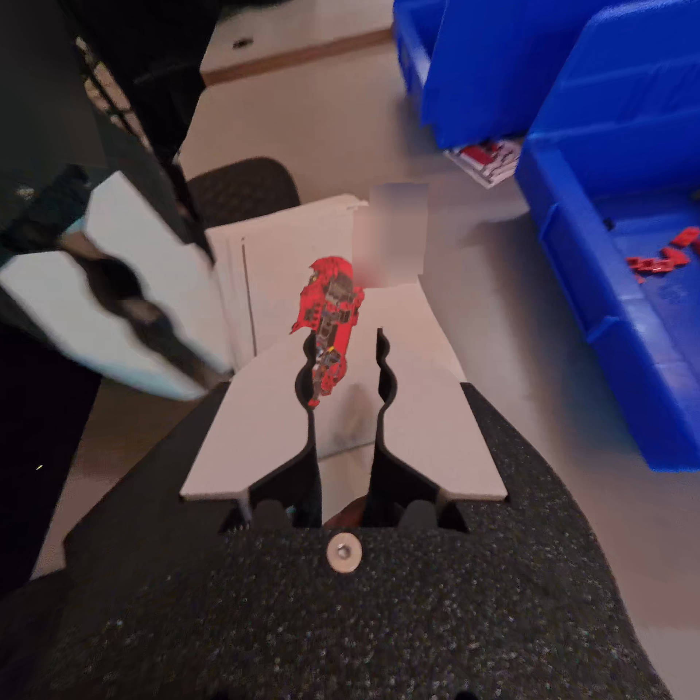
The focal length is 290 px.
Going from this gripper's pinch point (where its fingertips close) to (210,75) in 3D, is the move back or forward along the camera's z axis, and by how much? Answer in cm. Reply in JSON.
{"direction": "forward", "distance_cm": 28.8}

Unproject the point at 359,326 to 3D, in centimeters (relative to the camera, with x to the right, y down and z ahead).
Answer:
(0.6, -1.6, 19.6)

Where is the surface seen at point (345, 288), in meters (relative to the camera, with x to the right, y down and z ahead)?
(-0.003, -0.044, 0.213)

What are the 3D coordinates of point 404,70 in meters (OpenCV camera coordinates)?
(0.055, -0.280, 0.294)

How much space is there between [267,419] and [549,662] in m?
0.068

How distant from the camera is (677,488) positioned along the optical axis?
140mm

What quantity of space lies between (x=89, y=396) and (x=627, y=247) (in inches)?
15.45

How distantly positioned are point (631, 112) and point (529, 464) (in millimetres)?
241

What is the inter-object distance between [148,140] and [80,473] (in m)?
0.827

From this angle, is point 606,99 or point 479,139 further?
point 479,139

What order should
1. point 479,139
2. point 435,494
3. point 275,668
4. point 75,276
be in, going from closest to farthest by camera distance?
point 275,668 → point 435,494 → point 75,276 → point 479,139

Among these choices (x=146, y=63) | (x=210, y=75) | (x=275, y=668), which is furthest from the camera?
(x=146, y=63)

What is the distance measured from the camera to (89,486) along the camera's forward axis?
184mm

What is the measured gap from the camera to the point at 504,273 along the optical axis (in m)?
0.209

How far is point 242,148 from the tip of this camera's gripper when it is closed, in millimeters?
324

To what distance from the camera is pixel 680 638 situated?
11.7 centimetres

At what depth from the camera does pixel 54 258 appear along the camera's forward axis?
0.392 feet

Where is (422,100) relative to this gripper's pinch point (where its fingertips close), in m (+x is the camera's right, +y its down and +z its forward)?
(0.061, -0.194, 0.096)

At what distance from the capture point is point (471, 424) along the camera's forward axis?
7.8 cm

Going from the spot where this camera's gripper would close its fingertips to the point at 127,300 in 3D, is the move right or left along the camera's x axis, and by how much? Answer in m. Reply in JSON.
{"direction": "left", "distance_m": 0.102}

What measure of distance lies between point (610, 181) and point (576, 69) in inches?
3.45

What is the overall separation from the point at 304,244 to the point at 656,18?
0.723ft

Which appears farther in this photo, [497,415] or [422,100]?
[422,100]

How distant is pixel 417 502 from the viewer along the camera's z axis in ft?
0.197

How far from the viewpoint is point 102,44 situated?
1.850ft

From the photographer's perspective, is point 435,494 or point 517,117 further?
point 517,117

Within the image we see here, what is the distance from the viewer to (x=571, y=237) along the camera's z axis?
0.515ft
